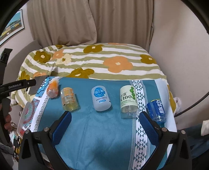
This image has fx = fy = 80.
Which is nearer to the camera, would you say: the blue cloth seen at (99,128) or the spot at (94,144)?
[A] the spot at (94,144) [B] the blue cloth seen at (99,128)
A
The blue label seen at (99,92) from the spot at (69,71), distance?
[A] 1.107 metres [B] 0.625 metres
B
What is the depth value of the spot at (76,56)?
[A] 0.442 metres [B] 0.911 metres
B
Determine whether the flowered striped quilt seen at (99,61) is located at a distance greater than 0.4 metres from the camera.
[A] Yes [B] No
A
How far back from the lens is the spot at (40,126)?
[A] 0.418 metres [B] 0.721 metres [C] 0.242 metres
C
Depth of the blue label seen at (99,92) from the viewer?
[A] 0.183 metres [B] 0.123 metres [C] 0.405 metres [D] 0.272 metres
D
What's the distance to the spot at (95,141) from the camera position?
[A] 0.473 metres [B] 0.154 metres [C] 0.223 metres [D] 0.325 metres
C
